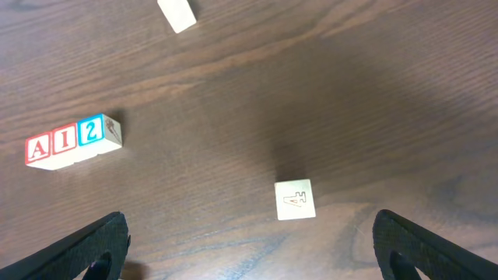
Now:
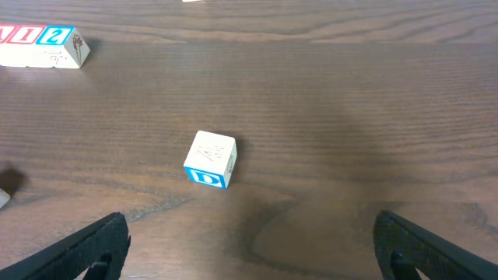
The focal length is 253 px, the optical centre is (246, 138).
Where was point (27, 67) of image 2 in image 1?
[75, 163]
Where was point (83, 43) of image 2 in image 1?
[114, 122]
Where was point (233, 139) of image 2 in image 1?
[307, 180]
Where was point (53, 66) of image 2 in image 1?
[97, 154]
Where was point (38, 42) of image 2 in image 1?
[80, 143]
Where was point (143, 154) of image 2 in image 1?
[227, 210]
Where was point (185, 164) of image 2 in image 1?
[280, 218]
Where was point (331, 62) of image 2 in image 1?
[351, 53]
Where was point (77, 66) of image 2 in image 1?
[119, 146]
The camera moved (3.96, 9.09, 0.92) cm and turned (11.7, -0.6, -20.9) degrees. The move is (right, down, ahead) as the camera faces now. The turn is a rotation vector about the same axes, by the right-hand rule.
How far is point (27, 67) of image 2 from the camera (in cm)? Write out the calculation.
Match in image 1: (75, 163)
Lens distortion: small
With the camera's turn undone = (75, 163) rotated by (-11.7, 0.6, 20.9) degrees = (69, 151)
Shift in y = 151 - 67 = 84 px
Pixels from centre = 151 - 138 = 13 px
Depth = (focal length * move down - pixels from centre * move ahead) / shift = (253 * 9.09 - 13 * 0.92) / 84 = (2299.77 - 11.96) / 84 = 2287.81 / 84 = 27.2 cm
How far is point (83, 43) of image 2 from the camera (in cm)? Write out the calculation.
Match in image 1: (114, 122)
Lens distortion: small
With the camera's turn undone = (114, 122) rotated by (-11.7, 0.6, 20.9) degrees = (124, 128)
Shift in y = 128 - 43 = 85 px
Pixels from centre = 128 - 138 = -10 px
Depth = (focal length * move down - pixels from centre * move ahead) / shift = (253 * 9.09 - (-10) * 0.92) / 85 = (2299.77 - (-9.2)) / 85 = 2308.97 / 85 = 27.2 cm
